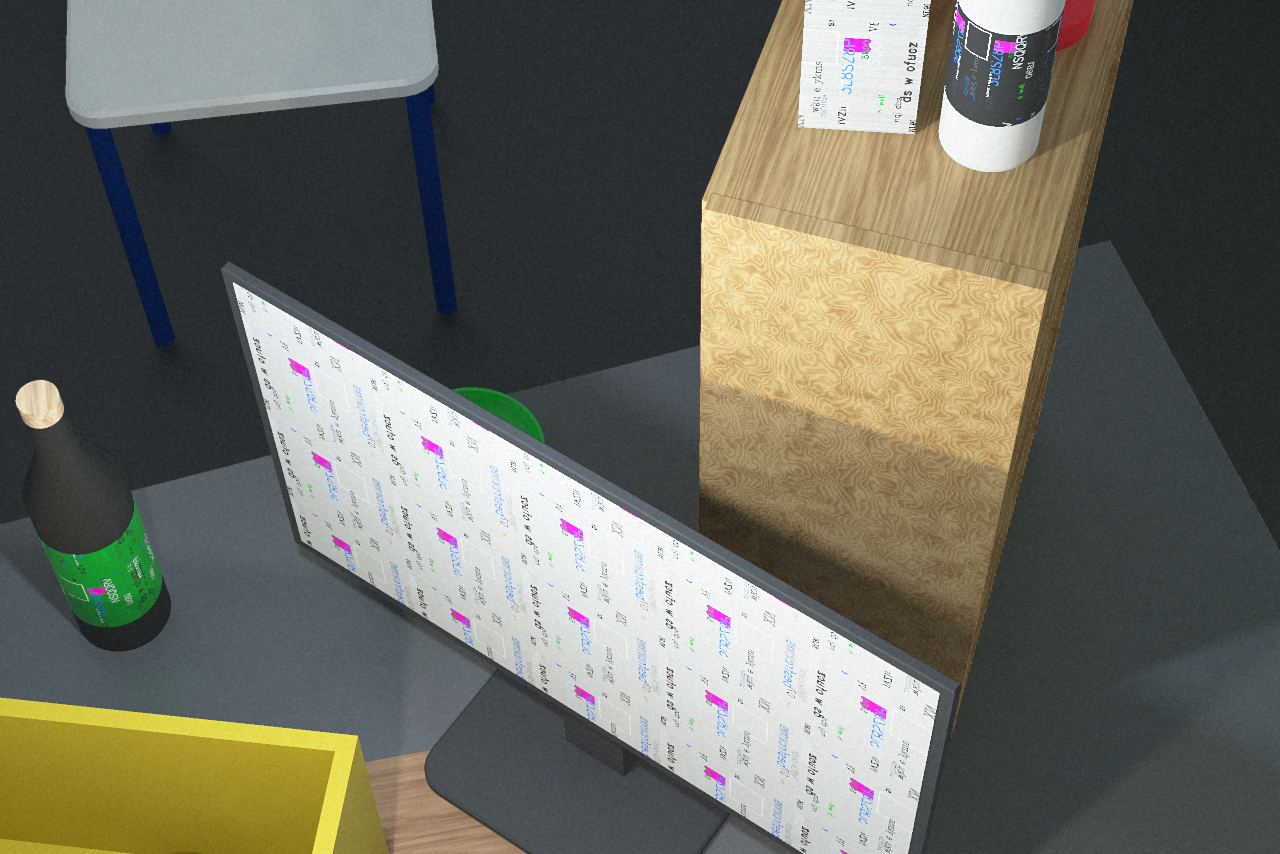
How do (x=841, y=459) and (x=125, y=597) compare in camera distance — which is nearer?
(x=841, y=459)

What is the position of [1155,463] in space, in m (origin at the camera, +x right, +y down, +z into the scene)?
(0.434, 0.031, 1.908)

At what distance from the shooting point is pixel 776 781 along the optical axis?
1.546 meters

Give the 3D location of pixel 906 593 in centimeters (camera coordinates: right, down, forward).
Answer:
(18.9, 11.8, 161.0)

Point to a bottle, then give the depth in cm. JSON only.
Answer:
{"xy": [90, 528], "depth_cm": 167.5}

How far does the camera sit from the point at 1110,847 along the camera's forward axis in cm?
171.2

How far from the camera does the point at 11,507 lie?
9.473ft

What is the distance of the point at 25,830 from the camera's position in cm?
170.8

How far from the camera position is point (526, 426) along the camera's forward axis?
1.916 metres

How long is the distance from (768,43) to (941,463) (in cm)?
29.2

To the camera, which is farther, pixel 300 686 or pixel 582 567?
pixel 300 686

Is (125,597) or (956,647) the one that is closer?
(956,647)

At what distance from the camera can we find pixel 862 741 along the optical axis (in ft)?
4.664

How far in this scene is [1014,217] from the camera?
132.7cm

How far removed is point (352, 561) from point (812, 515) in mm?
378

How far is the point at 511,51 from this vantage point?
10.904ft

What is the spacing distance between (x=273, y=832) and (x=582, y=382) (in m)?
0.507

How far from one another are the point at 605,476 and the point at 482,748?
0.274 m
